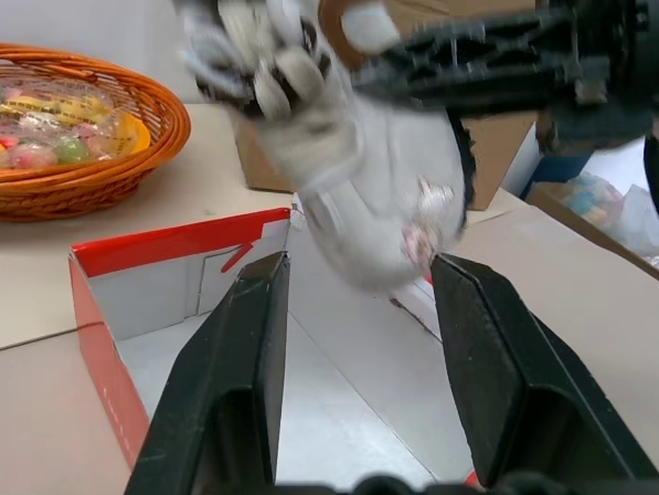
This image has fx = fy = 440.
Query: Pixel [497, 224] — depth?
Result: approx. 57.3 cm
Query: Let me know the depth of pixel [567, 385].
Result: approx. 6.2 cm
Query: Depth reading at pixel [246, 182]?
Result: approx. 46.6 cm
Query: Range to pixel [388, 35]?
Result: approx. 14.2 cm
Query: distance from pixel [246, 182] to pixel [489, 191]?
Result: approx. 31.7 cm
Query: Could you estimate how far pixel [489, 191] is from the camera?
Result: approx. 57.1 cm
